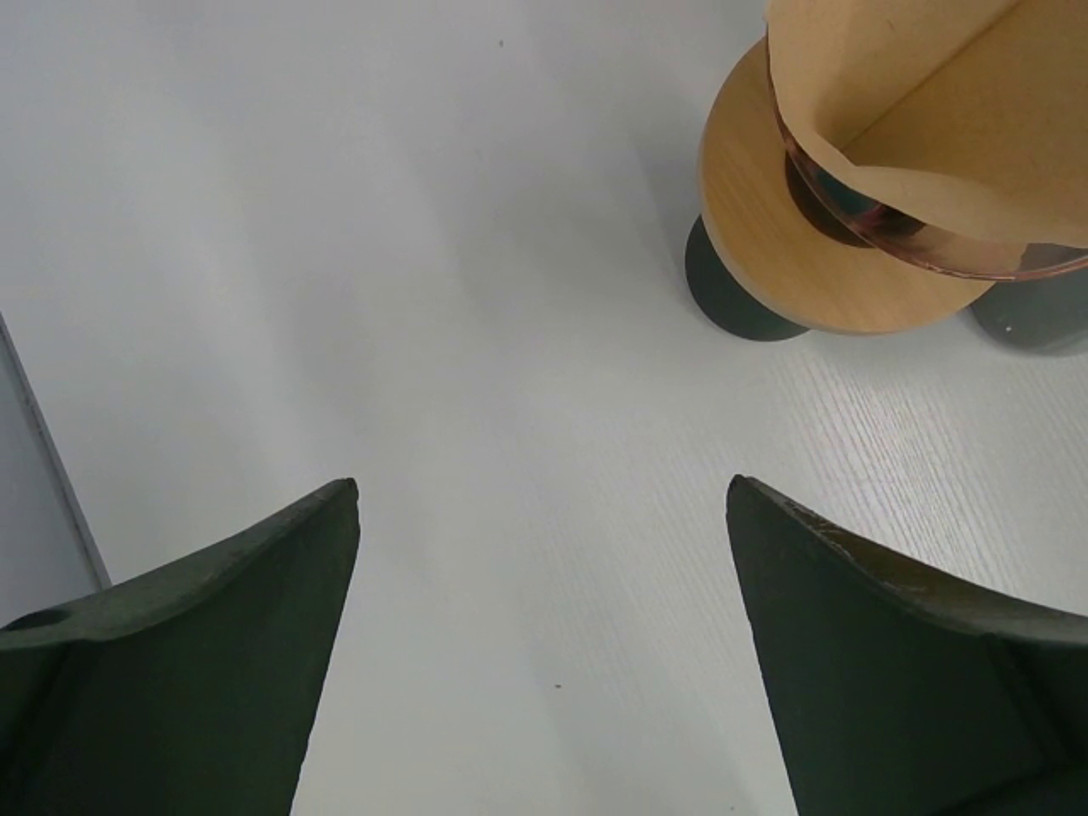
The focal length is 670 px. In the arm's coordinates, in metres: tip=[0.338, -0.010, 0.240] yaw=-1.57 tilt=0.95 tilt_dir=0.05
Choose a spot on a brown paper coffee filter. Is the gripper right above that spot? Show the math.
Brown paper coffee filter: pixel (942, 109)
Where the gripper would land: (574, 471)
Gap right in the image ≈ 0.126 m
Gap up in the image ≈ 0.119 m
Image right, in the arm's axes = (cos(yaw), sin(yaw)) = (cos(-1.57), sin(-1.57)) = (0.001, -1.000)
Image up, in the arm's axes = (-sin(yaw), cos(yaw)) = (1.000, 0.001)
Move = gap right · image right + gap up · image up = 0.126 · (0.001, -1.000) + 0.119 · (1.000, 0.001) = (0.119, -0.126) m
Goal = tip + move = (0.338, -0.010) + (0.119, -0.126) = (0.457, -0.136) m
Length of the move = √(0.119² + (-0.126)²) = 0.173 m
Lined up (within 0.02 m)? 0.173 ≥ 0.02, so no
